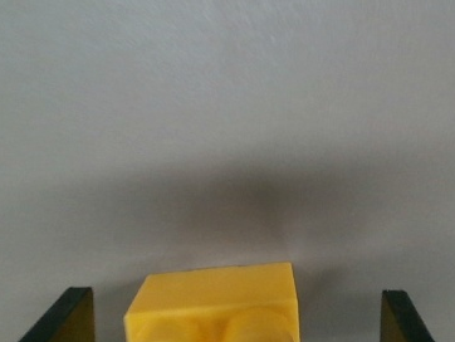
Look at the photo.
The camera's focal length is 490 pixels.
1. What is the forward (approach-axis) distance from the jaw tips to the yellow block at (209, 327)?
0.6 cm
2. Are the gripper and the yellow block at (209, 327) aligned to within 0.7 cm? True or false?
False
